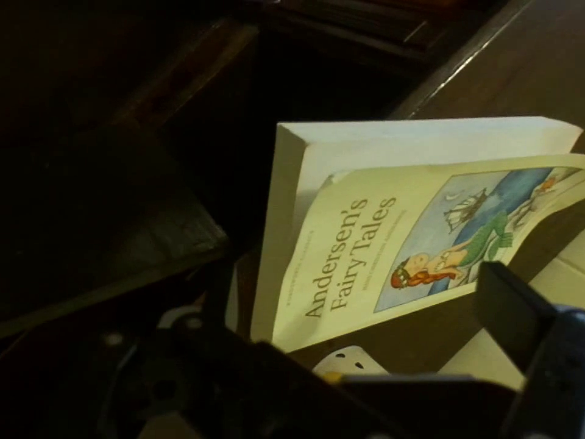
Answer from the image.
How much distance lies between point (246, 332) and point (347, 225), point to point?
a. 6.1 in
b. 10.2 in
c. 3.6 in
c. 3.6 in
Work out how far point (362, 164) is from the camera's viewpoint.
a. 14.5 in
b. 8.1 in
b. 8.1 in
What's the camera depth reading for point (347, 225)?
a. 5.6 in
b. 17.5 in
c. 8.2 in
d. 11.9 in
c. 8.2 in
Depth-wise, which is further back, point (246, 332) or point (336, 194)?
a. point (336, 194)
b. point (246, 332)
b. point (246, 332)
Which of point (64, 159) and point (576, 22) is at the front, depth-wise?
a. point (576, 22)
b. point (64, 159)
a. point (576, 22)
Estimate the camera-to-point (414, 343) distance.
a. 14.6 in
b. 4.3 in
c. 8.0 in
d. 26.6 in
a. 14.6 in
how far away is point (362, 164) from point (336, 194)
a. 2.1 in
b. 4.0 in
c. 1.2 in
c. 1.2 in
